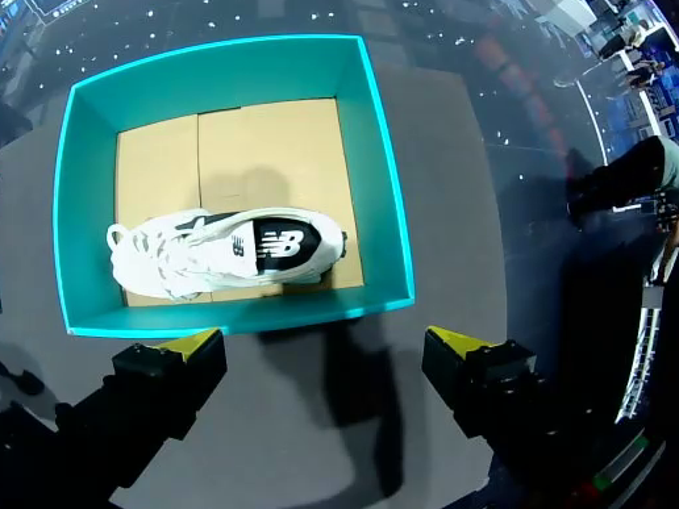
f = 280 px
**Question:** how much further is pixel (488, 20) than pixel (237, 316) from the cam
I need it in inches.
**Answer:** 9

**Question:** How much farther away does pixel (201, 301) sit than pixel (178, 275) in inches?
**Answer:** 3

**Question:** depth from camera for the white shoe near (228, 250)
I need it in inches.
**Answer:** 10

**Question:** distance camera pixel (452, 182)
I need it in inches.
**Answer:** 17

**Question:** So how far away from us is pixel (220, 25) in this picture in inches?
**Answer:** 14

